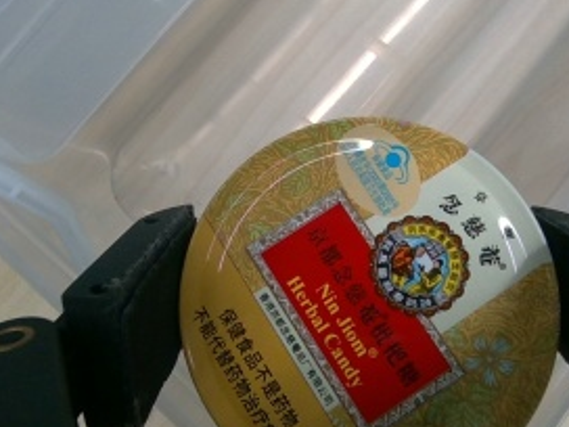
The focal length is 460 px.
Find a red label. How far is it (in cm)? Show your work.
Pixel: (385, 358)
Edges: (298, 228), (409, 395)
Size in the image = √((409 - 298)² + (395 - 228)²) = 201 px
Real size ≈ 3.4 cm
Depth = focal length × real size / size in the image = 460 × 3.4 / 201 = 7.8 cm
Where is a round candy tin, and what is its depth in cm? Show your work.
Pixel: (371, 285)
Edges: (182, 289), (554, 285)
Size in the image = √((554 - 182)² + (289 - 285)²) = 372 px
Real size ≈ 6.6 cm
Depth = focal length × real size / size in the image = 460 × 6.6 / 372 = 8.2 cm
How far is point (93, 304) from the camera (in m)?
0.07
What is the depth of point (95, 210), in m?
0.22
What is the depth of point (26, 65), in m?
0.23
